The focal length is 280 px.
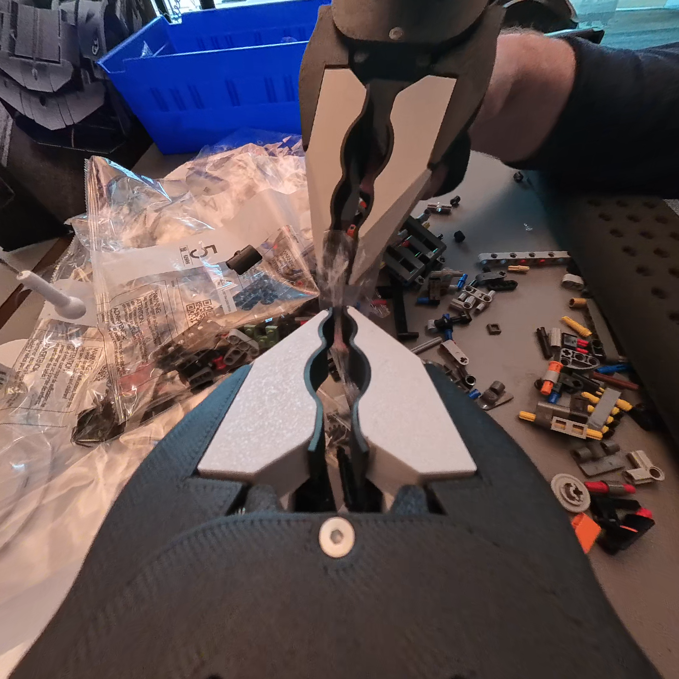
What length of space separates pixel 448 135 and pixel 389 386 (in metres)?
0.120

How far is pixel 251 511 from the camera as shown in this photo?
56mm

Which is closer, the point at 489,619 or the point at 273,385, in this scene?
the point at 489,619

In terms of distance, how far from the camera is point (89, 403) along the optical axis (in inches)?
7.42

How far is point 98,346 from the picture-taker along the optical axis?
222mm

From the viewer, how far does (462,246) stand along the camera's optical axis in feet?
0.885

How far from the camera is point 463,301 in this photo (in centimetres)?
23.1

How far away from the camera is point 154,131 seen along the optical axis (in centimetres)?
38.1

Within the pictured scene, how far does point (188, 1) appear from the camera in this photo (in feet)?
8.870

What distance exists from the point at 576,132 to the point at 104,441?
39.8cm

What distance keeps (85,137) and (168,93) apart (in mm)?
110

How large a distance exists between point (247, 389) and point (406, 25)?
0.174m

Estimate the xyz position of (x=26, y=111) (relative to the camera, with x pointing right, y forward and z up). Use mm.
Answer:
(-306, 278, 223)

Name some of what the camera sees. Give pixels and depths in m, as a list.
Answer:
- shiny metal screw [336,537]: 0.052 m
- matt grey tabletop [514,319]: 0.223 m
- blue bin [220,85]: 0.334 m
- bag [336,272]: 0.140 m

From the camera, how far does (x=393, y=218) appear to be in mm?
138

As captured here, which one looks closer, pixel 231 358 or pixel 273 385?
pixel 273 385

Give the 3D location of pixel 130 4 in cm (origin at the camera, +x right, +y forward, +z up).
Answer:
(-28.4, 38.7, 45.4)

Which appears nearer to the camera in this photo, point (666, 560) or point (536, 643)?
point (536, 643)
